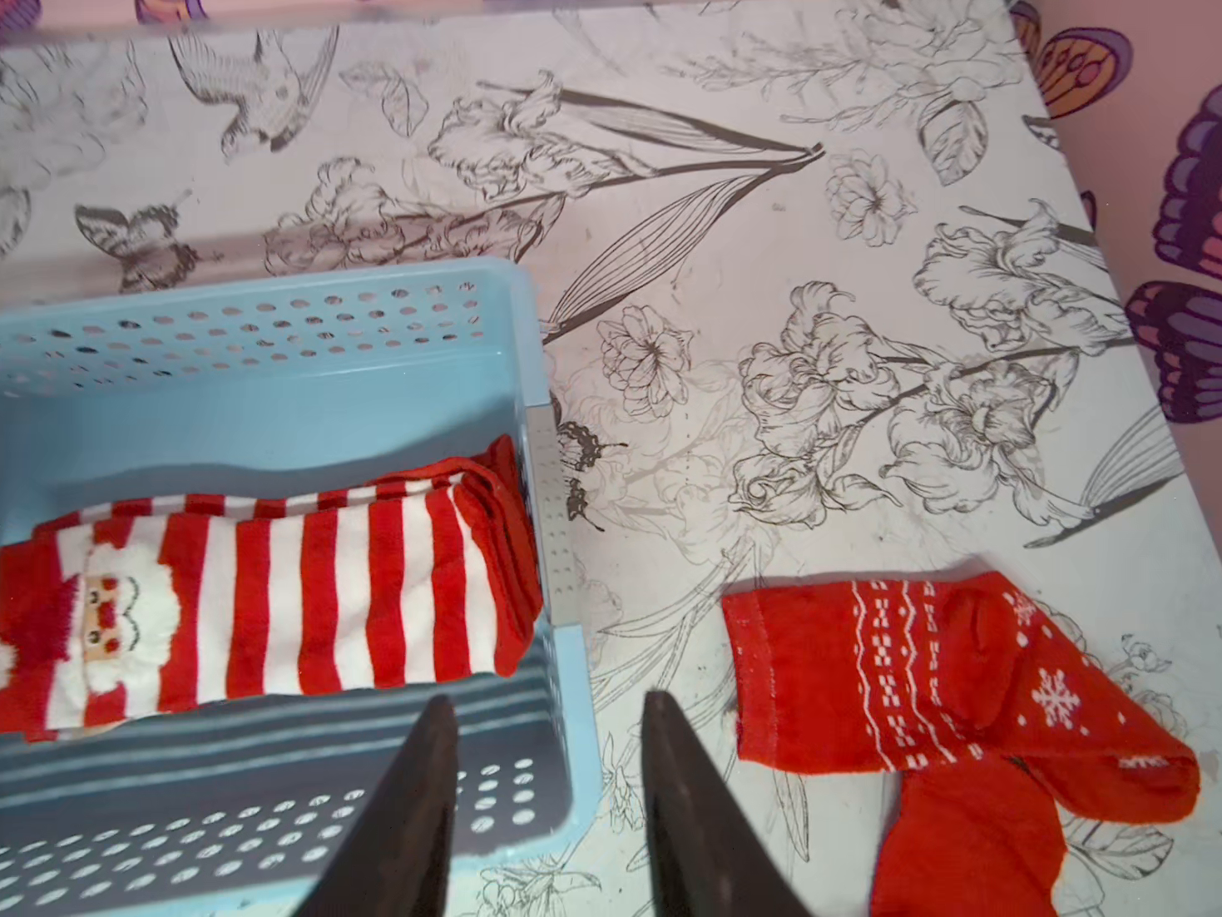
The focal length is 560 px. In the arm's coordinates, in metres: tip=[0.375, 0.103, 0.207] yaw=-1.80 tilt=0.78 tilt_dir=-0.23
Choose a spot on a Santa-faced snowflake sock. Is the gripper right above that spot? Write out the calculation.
Santa-faced snowflake sock: pixel (177, 602)
Where the gripper would land: (550, 664)
Error right in the picture: about -0.162 m
Error up in the picture: about 0.018 m
Picture right, in the arm's axes = (cos(yaw), sin(yaw)) = (cos(-1.80), sin(-1.80)) = (-0.227, -0.974)
Picture up, in the arm's axes = (-sin(yaw), cos(yaw)) = (0.974, -0.227)
Move = error right * picture right + error up * picture up = -0.162 * (-0.227, -0.974) + 0.018 * (0.974, -0.227) = (0.054, 0.154) m
Target = tip + move = (0.375, 0.103) + (0.054, 0.154) = (0.429, 0.257) m
Distance to move = sqrt(0.054^2 + 0.154^2) = 0.163 m
Lined up (within 0.02 m)? 0.163 >= 0.02, so no
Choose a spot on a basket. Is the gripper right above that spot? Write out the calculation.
Basket: pixel (272, 388)
Where the gripper would land: (550, 664)
Error right in the picture: about -0.154 m
Error up in the picture: about 0.123 m
Picture right, in the arm's axes = (cos(yaw), sin(yaw)) = (cos(-1.80), sin(-1.80)) = (-0.227, -0.974)
Picture up, in the arm's axes = (-sin(yaw), cos(yaw)) = (0.974, -0.227)
Move = error right * picture right + error up * picture up = -0.154 * (-0.227, -0.974) + 0.123 * (0.974, -0.227) = (0.155, 0.122) m
Target = tip + move = (0.375, 0.103) + (0.155, 0.122) = (0.530, 0.225) m
Distance to move = sqrt(0.155^2 + 0.122^2) = 0.197 m
Lined up (within 0.02 m)? 0.197 >= 0.02, so no
